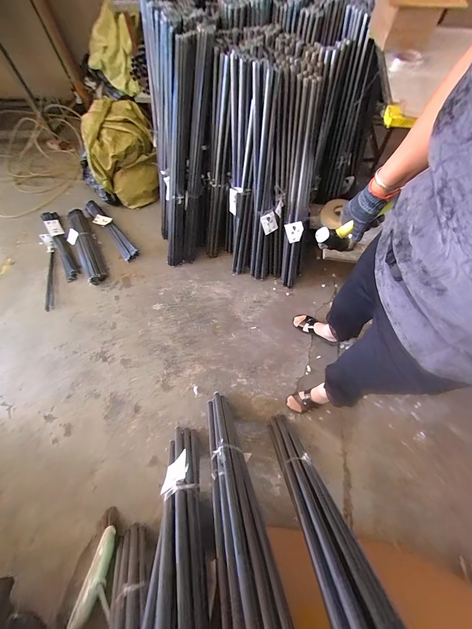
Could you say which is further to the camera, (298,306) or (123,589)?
(298,306)

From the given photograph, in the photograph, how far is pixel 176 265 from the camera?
1441mm

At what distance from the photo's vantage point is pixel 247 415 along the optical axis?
110.2 cm

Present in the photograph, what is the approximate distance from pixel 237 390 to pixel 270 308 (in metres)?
0.459

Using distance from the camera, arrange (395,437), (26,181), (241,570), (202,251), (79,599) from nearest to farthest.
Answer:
(241,570)
(79,599)
(395,437)
(202,251)
(26,181)

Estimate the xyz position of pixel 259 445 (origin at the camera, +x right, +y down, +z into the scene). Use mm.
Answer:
(99, 542, 1044)

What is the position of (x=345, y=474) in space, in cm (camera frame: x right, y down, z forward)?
(43.7, 63.8, 100.5)

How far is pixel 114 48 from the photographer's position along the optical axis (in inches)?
54.08

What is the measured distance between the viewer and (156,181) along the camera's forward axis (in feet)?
5.287

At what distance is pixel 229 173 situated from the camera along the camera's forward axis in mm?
1167

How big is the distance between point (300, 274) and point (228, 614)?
1.252 metres

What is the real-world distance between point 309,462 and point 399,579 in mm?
565

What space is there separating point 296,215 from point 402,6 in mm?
654

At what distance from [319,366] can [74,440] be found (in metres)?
1.112

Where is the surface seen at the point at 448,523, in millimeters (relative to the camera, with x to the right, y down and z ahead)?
(780, 765, 926)

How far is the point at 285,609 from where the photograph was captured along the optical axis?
16.24 inches

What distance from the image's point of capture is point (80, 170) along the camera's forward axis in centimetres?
166.9

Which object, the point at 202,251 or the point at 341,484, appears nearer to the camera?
the point at 341,484

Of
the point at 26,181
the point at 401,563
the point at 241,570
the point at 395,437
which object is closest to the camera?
the point at 241,570

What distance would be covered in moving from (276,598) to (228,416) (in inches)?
26.44

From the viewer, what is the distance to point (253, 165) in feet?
3.504

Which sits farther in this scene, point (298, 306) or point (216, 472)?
point (298, 306)

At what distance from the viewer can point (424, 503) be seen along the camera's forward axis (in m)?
0.961
